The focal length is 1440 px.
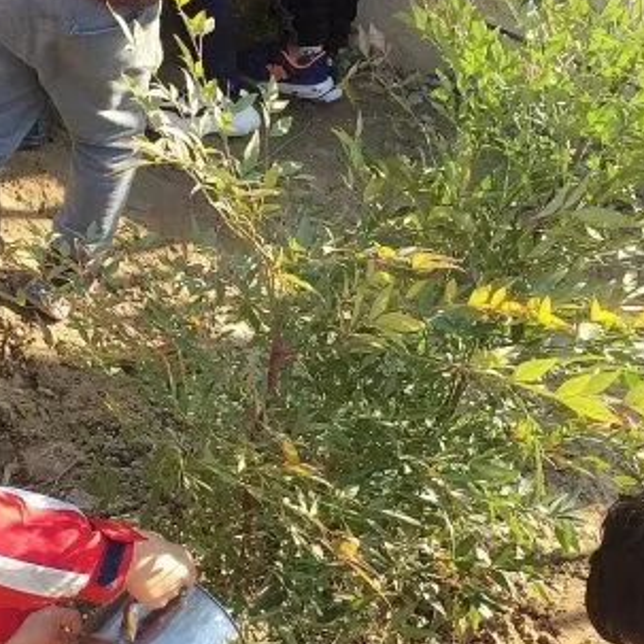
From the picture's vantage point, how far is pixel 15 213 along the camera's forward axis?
370 centimetres

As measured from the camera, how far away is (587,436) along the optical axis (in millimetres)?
1891

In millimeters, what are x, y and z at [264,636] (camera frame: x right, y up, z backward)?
(-85, -467, -2131)

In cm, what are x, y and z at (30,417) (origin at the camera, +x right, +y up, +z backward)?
(-62, -20, -300)

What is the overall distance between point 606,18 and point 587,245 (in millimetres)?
295

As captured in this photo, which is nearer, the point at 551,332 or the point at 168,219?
the point at 551,332

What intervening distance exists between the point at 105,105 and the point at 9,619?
4.49 feet

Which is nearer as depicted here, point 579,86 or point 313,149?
point 579,86

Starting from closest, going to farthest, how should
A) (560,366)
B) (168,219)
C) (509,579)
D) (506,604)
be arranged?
(560,366)
(509,579)
(506,604)
(168,219)

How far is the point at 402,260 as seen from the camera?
1.65m

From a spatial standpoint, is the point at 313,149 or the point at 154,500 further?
the point at 313,149

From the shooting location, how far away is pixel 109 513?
258cm

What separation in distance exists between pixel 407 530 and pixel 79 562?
0.49 m

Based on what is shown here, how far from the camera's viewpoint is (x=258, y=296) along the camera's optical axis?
76.5 inches

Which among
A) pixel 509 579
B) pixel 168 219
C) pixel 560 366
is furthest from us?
pixel 168 219

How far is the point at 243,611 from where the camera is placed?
2.07 metres

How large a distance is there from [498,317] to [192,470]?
20.1 inches

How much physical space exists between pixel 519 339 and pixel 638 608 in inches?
16.3

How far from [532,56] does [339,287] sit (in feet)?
1.40

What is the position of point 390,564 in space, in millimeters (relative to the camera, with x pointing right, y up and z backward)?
(95, -341, -2035)

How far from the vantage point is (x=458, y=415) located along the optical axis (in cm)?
199

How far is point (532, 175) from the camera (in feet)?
6.47
